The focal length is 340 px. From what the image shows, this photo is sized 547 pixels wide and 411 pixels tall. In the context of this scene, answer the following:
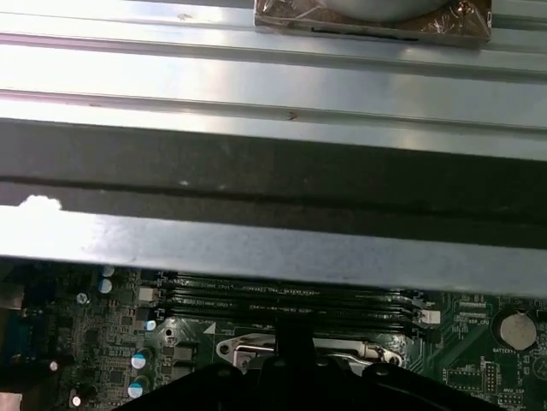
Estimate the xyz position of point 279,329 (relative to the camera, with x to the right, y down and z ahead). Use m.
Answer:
(0.004, 0.052, 0.148)

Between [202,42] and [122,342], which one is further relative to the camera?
[202,42]

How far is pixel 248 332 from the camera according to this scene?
0.615 ft

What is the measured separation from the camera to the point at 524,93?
0.750ft

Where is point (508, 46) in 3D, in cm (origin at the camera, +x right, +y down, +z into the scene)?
(16.4, -11.3, 23.3)

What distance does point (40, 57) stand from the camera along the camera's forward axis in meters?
0.227

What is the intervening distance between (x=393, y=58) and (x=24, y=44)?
25.2 centimetres

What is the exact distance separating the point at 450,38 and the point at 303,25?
9.9cm

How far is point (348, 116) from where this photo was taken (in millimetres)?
229

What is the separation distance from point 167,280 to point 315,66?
0.552ft

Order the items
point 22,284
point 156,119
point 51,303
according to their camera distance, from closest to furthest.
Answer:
point 22,284
point 51,303
point 156,119

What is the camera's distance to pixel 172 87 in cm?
22.7

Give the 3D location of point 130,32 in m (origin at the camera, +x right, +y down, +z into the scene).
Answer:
(-0.096, -0.120, 0.230)

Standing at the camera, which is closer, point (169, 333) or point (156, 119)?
point (169, 333)

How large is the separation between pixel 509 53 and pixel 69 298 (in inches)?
12.70

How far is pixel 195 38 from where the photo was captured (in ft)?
0.756

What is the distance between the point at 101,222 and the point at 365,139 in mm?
205

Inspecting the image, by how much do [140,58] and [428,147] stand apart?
203mm

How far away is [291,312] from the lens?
18.8 centimetres

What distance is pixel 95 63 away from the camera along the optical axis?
0.227m

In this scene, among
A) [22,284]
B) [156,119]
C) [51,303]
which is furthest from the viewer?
[156,119]

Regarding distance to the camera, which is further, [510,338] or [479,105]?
[479,105]

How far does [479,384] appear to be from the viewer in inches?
7.32
